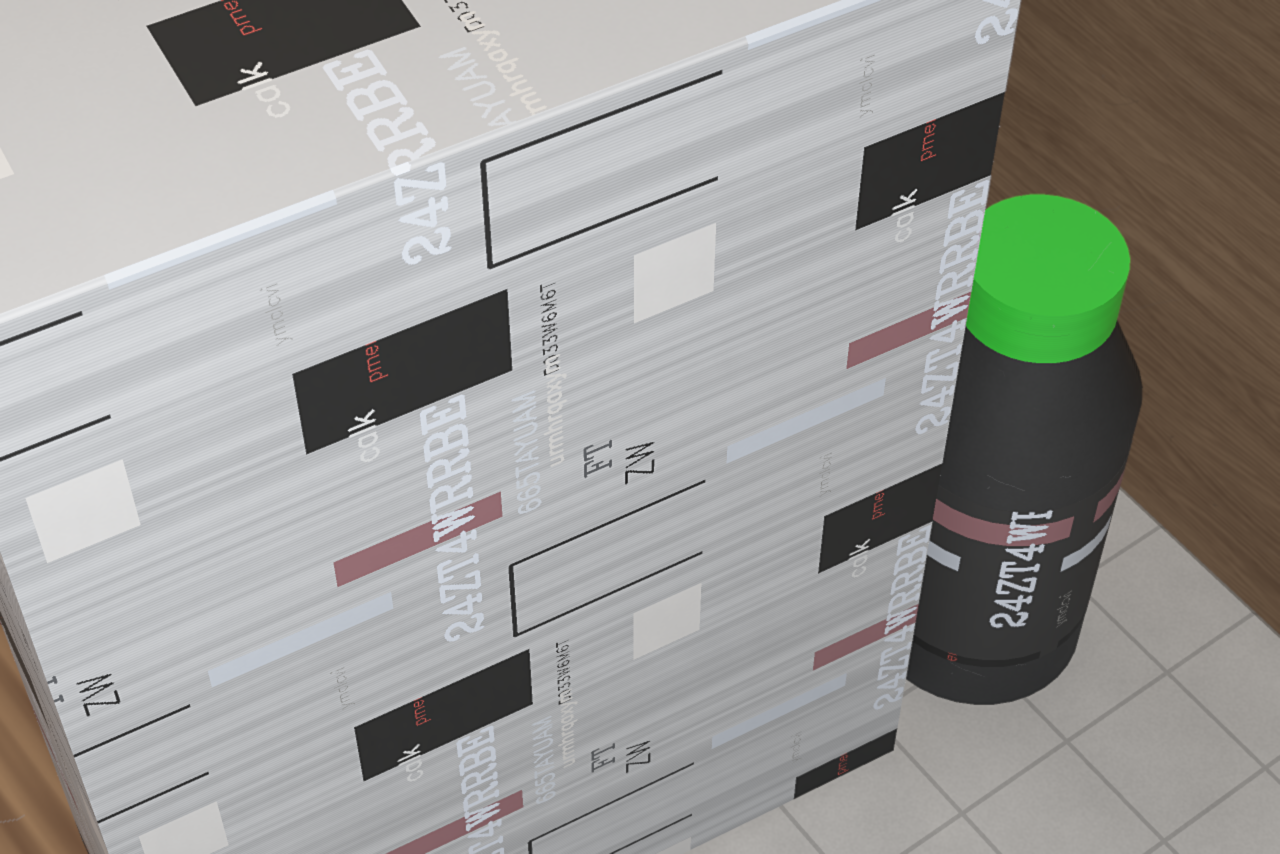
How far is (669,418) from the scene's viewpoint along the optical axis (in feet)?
1.197

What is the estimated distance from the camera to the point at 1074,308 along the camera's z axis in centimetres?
41.8

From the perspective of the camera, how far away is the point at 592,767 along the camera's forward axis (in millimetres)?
434

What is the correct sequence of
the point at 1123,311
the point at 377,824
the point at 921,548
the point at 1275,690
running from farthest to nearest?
1. the point at 1123,311
2. the point at 1275,690
3. the point at 921,548
4. the point at 377,824

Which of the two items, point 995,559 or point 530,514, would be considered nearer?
point 530,514

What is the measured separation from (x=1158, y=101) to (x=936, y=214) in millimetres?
1390

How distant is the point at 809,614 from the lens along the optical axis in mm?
433

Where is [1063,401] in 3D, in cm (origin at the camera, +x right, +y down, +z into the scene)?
(7.8, -0.5, 43.3)

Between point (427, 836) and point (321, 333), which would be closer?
point (321, 333)

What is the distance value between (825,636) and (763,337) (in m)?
0.098

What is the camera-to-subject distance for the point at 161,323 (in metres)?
0.294

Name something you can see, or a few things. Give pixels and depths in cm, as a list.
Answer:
- bottle (1028, 454): 43.8 cm

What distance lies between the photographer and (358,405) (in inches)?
12.78

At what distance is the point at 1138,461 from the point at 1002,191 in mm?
246

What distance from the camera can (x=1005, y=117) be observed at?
1.686 metres

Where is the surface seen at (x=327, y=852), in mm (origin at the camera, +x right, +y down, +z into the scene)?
(-54, 74, 408)

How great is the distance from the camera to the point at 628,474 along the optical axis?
14.58 inches

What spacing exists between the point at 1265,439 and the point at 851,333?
1187 millimetres
